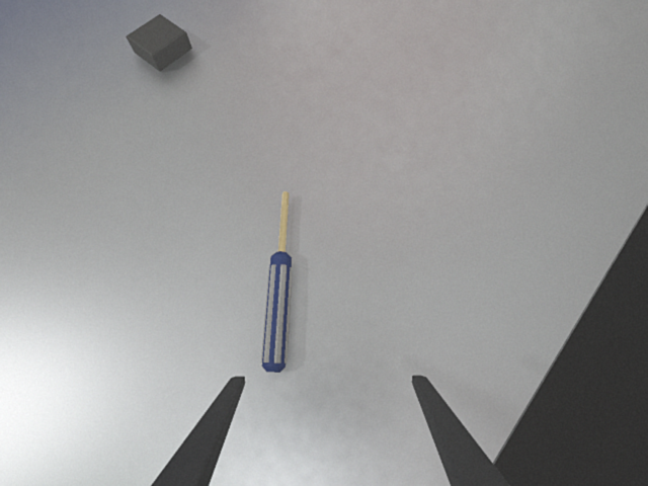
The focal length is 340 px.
In order to align with the spot at [355, 125], should the arm translate left or right?
The lateral correction needed for the spot at [355, 125] is to the right.
To get my fingers lined up with the block, which way and how far do I move sideways?
Compared with the fingertips, the block sits off to the side by 0.134 m to the left.
From the wrist camera view, is the screwdriver on the gripper's left side? Answer yes or no.
yes
Would you say the spot at [370, 26] is left or right of the gripper?
With respect to the fingers, the spot at [370, 26] is located on the right.
Horizontal and vertical move so the jaws point at the spot at [417, 116]?
You point straight at the spot at [417, 116] after moving 0.073 m to the right and 0.116 m up.
How far ahead of your fingertips is the screwdriver, counting only the way the gripper faces?
Along the gripper's pointing direction, the screwdriver lies ahead of the fingertips by 0.079 m.
